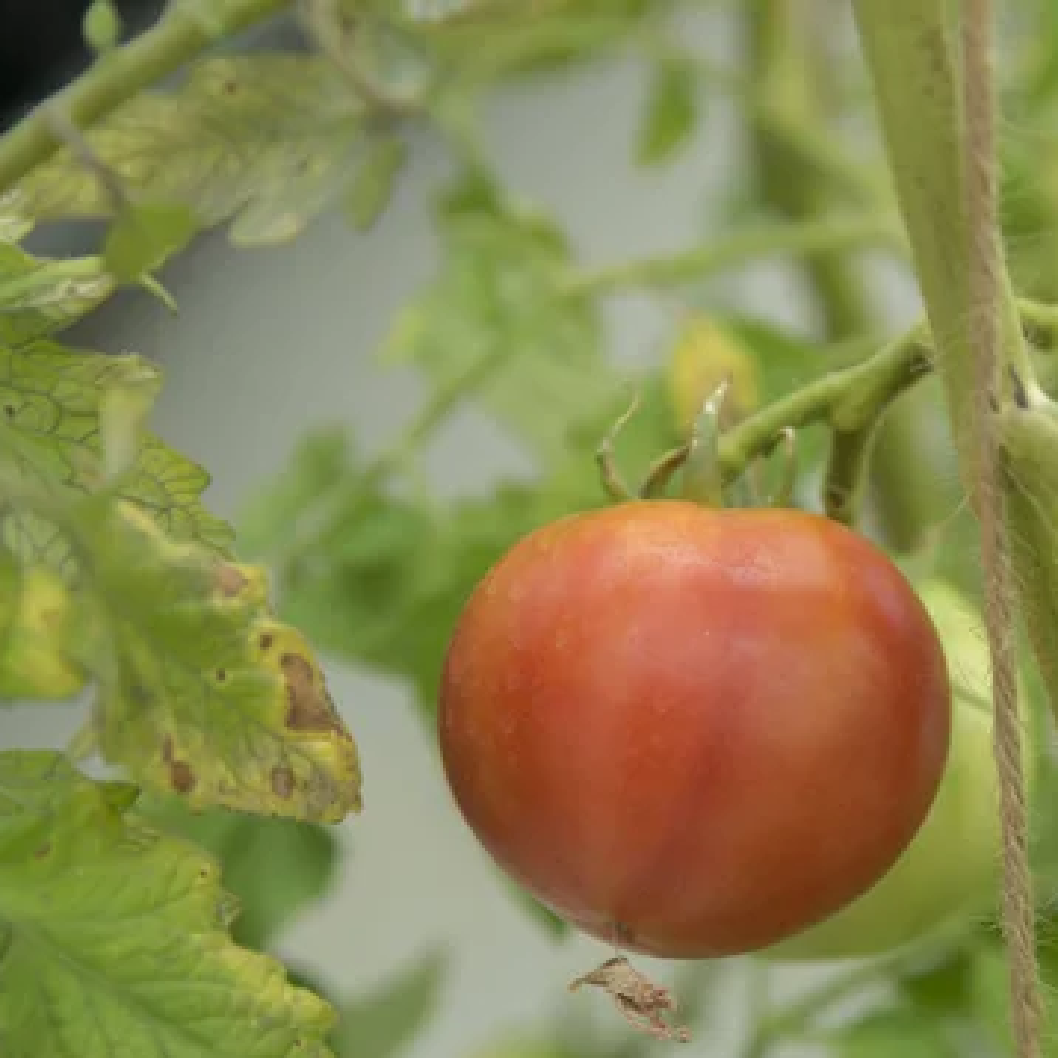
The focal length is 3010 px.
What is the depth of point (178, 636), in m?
0.373
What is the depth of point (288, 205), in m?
0.438
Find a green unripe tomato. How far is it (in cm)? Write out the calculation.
Position in the image: (950, 823)
Endpoints: (888, 950), (982, 619)
Span in the image = sqrt((982 - 888)^2 + (950 - 619)^2) = 344 px
Actual span: about 5.7 cm
Distance from the camera = focal length * actual span / span in the image = 3010 * 5.7 / 344 = 49.9 cm
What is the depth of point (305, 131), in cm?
44.1
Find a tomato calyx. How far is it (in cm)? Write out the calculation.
Position in the image: (701, 462)
Endpoints: (598, 459), (796, 468)
Span in the image = sqrt((796 - 598)^2 + (468 - 459)^2) = 198 px
Actual span: about 2.8 cm
Distance from the camera = focal length * actual span / span in the image = 3010 * 2.8 / 198 = 42.6 cm
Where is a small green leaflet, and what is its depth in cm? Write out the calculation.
Position in the image: (223, 149)
Endpoints: (25, 184), (370, 122)
Span in the image = sqrt((370 - 25)^2 + (184 - 122)^2) = 351 px
Actual span: about 5.1 cm
Distance from the camera = focal length * actual span / span in the image = 3010 * 5.1 / 351 = 43.7 cm
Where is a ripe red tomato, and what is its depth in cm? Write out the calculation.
Position in the image: (695, 722)
Endpoints: (441, 722), (944, 722)
Span in the image = 944 - 441 = 503 px
Actual span: about 6.7 cm
Distance from the camera = focal length * actual span / span in the image = 3010 * 6.7 / 503 = 40.1 cm
